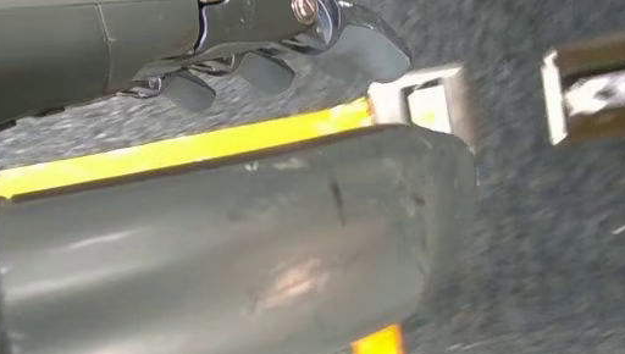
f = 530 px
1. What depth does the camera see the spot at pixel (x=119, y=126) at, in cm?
Roughly 70.0 centimeters from the viewpoint.
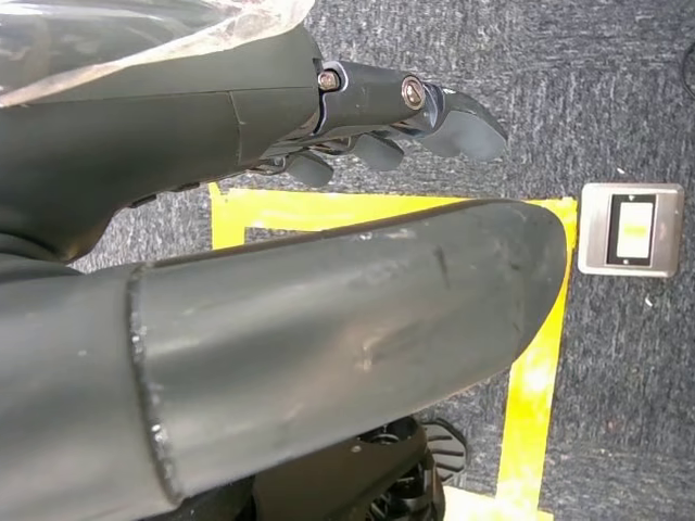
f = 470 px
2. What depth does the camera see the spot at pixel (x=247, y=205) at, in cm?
Roughly 75.8 centimeters from the viewpoint.
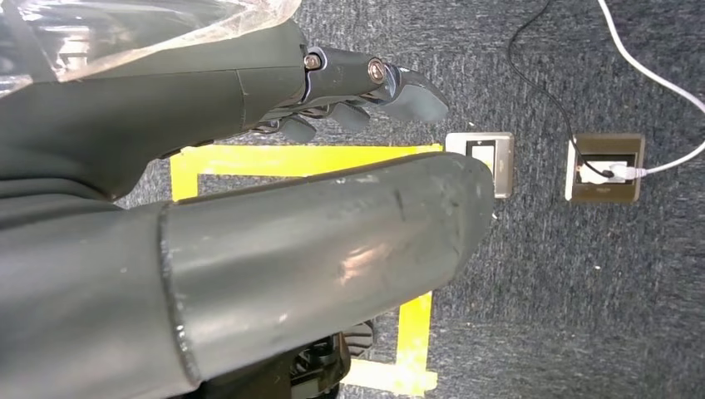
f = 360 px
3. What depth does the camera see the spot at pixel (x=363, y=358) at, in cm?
Roughly 75.2 centimeters from the viewpoint.
